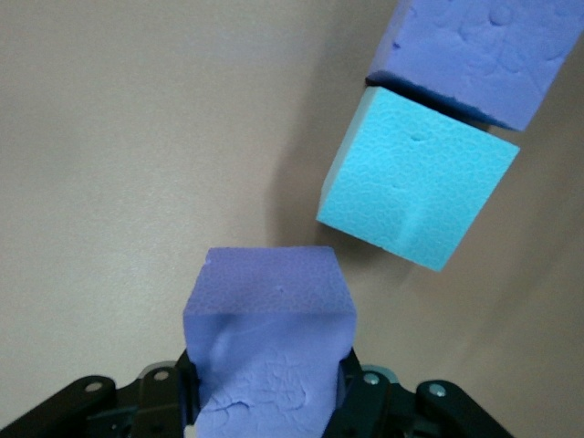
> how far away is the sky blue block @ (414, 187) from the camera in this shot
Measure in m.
The depth is 0.145m.
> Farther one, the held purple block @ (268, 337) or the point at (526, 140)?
Looks like the point at (526, 140).
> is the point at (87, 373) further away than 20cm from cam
Yes.
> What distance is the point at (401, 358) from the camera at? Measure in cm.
Close to 24.9cm.
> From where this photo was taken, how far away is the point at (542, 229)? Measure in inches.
The camera is 8.2in from the point at (542, 229).
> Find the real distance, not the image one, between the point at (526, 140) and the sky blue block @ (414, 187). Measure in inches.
Approximately 3.7in.
